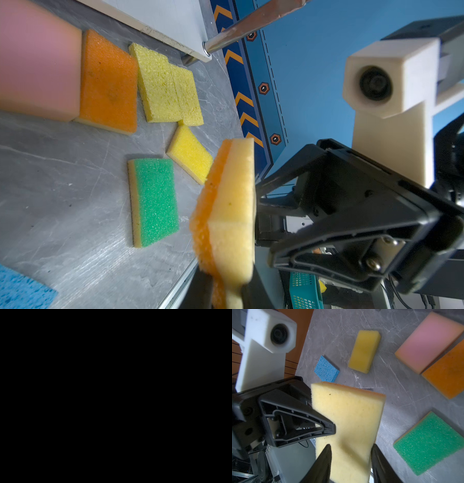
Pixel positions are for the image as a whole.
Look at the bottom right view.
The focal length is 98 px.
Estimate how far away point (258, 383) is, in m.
0.112
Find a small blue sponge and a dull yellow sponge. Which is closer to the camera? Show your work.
Small blue sponge: pixel (326, 369), depth ≈ 39.2 cm
Dull yellow sponge: pixel (364, 351), depth ≈ 28.9 cm
Depths: 28.9 < 39.2
Answer: dull yellow sponge
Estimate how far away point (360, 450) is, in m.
0.094
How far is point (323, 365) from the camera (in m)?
0.405
